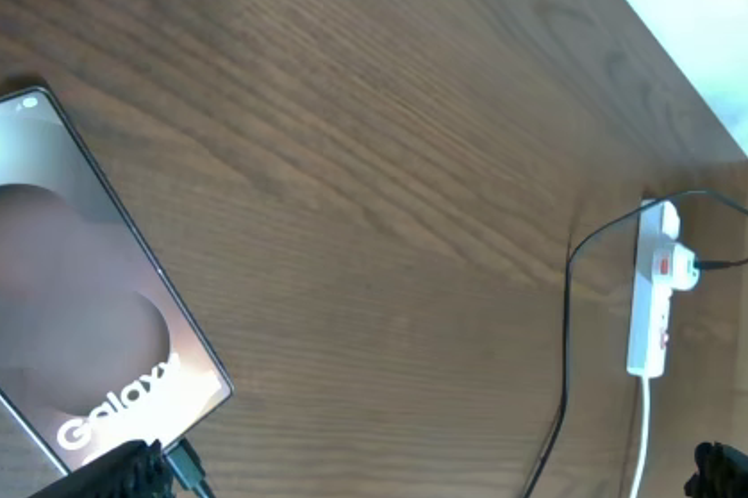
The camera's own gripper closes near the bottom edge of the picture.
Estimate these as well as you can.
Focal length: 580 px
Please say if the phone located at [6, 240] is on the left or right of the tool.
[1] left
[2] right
1
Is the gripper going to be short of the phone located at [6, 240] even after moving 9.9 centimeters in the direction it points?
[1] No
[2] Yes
2
